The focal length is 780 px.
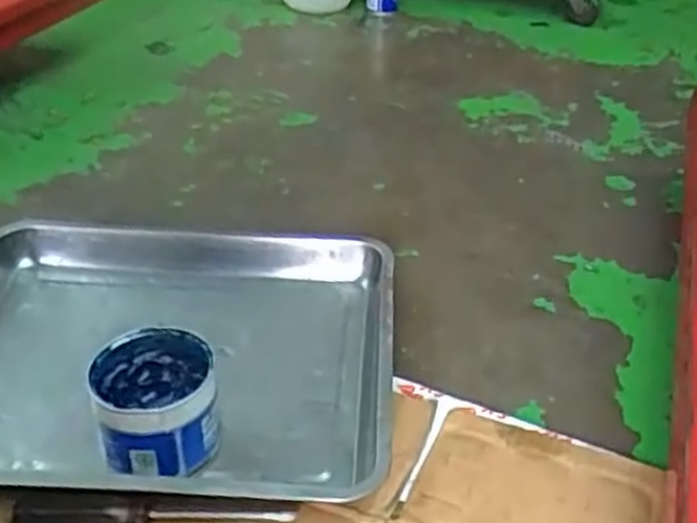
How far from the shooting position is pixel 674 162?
1.11 metres

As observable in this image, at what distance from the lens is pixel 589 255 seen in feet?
3.15

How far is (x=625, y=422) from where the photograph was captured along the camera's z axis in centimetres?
73.0

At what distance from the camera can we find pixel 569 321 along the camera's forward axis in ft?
2.82

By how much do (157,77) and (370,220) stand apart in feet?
1.85

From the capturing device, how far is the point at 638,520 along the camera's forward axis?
25.27 inches

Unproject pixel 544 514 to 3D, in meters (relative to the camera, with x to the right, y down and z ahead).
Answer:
(0.164, 0.210, 0.653)

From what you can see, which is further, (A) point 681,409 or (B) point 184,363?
(B) point 184,363

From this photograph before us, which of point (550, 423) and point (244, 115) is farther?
point (244, 115)

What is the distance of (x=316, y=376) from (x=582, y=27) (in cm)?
107.9

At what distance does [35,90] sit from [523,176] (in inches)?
31.39

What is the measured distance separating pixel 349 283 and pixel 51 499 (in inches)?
14.65

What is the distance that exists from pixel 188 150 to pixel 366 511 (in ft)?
2.17

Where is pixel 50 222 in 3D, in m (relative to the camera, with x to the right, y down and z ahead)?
(-0.335, -0.045, 0.905)

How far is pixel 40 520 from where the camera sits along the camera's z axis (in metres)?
0.64

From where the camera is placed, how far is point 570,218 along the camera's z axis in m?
1.02

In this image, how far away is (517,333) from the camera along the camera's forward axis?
848 mm

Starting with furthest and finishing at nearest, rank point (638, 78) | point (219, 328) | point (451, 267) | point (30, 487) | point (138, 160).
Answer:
point (638, 78), point (138, 160), point (451, 267), point (219, 328), point (30, 487)

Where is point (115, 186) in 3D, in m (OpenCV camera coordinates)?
(-0.314, -0.104, 1.075)

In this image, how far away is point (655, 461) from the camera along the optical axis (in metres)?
0.70

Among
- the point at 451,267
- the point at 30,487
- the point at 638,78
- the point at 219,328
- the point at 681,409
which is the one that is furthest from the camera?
the point at 638,78

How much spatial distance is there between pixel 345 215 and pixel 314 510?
444 mm
